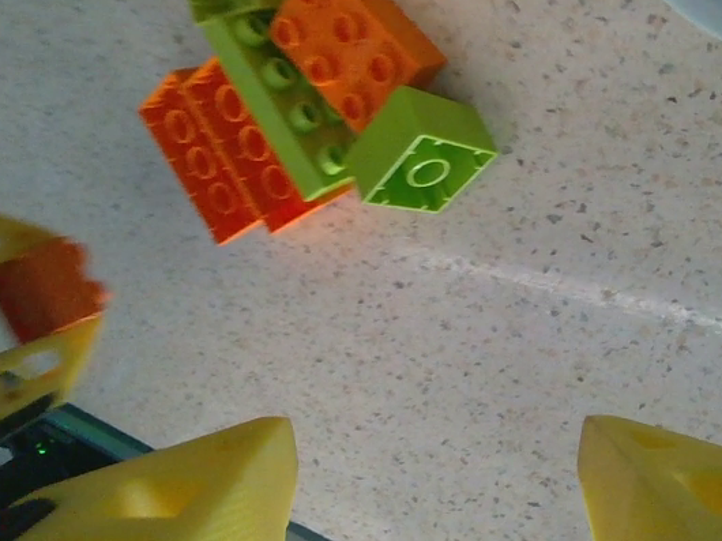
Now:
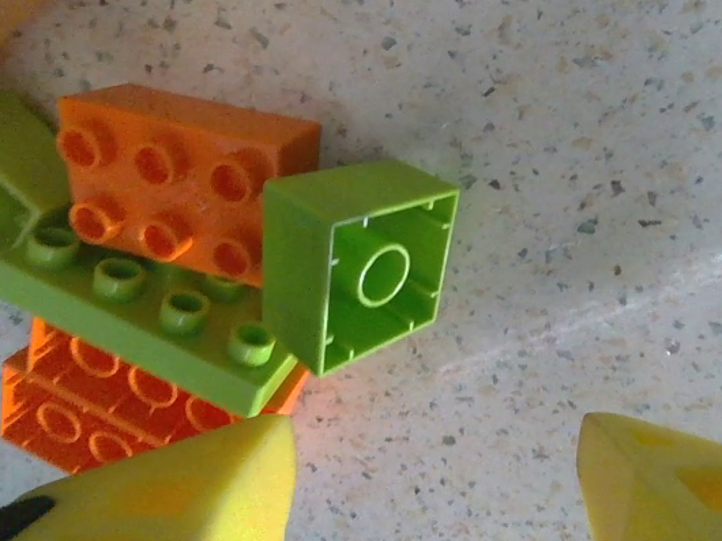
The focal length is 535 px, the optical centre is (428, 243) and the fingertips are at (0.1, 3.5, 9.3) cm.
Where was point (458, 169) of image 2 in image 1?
[506, 140]
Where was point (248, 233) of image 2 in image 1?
[371, 101]
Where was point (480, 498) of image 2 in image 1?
[394, 328]
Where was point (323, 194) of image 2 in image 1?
[426, 112]
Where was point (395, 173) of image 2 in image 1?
[470, 122]
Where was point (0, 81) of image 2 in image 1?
out of view
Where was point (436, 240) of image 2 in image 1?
[467, 172]
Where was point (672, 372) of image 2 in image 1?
[545, 325]
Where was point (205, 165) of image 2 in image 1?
[372, 48]
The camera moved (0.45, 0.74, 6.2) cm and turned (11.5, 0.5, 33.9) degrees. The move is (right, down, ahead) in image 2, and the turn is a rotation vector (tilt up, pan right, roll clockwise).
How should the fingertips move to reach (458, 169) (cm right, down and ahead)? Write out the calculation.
In image 1: (506, 140)
Lens distortion: small
Without the rotation = (506, 140) rotated by (-11.5, -0.5, -33.9) degrees = (461, 219)
Shift in y = 219 - 169 = 50 px
Pixels from centre = 219 - 243 = -24 px
Depth = (focal length * move down - pixels from centre * move ahead) / shift = (535 * 0.74 - (-24) * 6.2) / 50 = (395.9 - (-148.8)) / 50 = 544.7 / 50 = 10.9 cm
Right of the camera = (x - centre x) * depth / focal length = (458 - 428) * 10.9 / 535 = 0.6 cm
Down from the camera = (y - centre y) * depth / focal length = (169 - 243) * 10.9 / 535 = -1.5 cm
From the fingertips = (right, down, depth) - fingertips = (0.6, -1.5, 10.9) - (0.1, 3.5, 9.3) = (0.5, -5.0, 1.6) cm
Between the fingers? no
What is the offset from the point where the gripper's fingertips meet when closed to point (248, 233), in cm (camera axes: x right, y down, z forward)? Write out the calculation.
In image 1: (371, 101)
Lens distortion: small
Without the rotation = (371, 101) rotated by (-11.5, -0.5, -33.9) degrees = (330, 261)
Shift in x = 330 - 248 = 82 px
Pixels from centre = 330 - 428 = -98 px
Depth = (focal length * move right - pixels from centre * move ahead) / shift = (535 * 0.45 - (-98) * 6.2) / 82 = (240.75 - (-607.6)) / 82 = 848.35 / 82 = 10.3 cm
Right of the camera = (x - centre x) * depth / focal length = (248 - 428) * 10.3 / 535 = -3.5 cm
Down from the camera = (y - centre y) * depth / focal length = (233 - 243) * 10.3 / 535 = -0.2 cm
From the fingertips = (right, down, depth) - fingertips = (-3.5, -0.2, 10.3) - (0.1, 3.5, 9.3) = (-3.6, -3.7, 1.0) cm
Between the fingers? no
